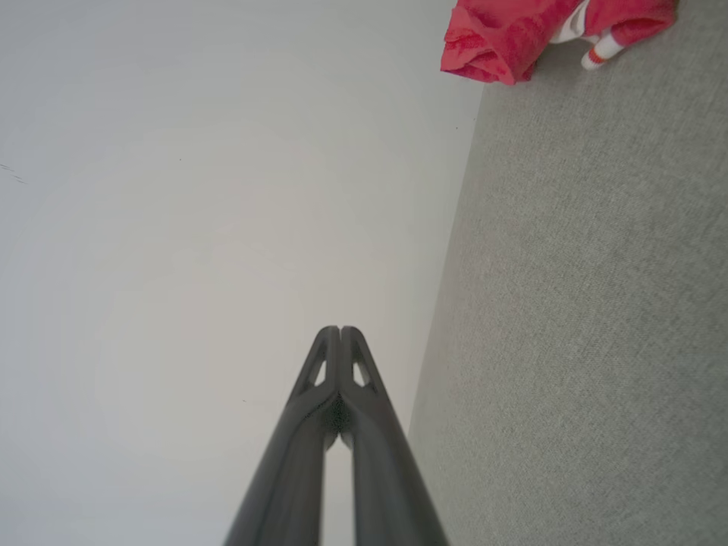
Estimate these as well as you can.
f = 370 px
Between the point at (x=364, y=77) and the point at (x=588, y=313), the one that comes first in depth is the point at (x=588, y=313).
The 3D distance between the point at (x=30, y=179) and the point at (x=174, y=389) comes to 0.39 m.
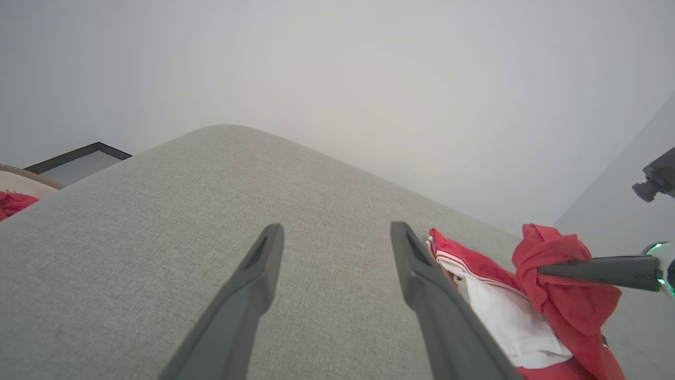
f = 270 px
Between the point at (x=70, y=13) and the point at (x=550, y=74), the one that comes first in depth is the point at (x=550, y=74).
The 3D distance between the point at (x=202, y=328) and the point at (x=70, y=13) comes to 1.06 m.
